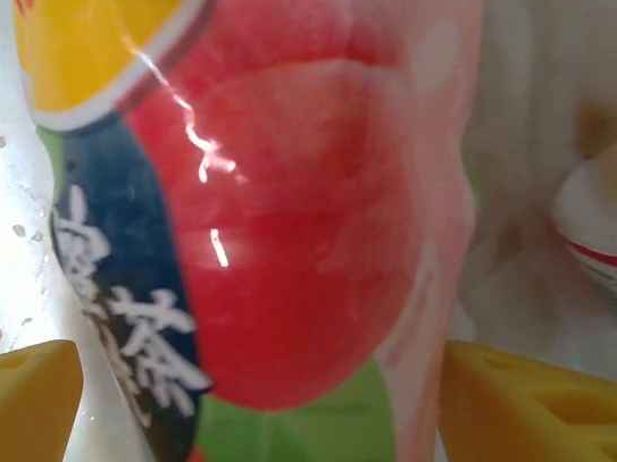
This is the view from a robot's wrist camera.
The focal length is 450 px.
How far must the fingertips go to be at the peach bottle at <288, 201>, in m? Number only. 0.052
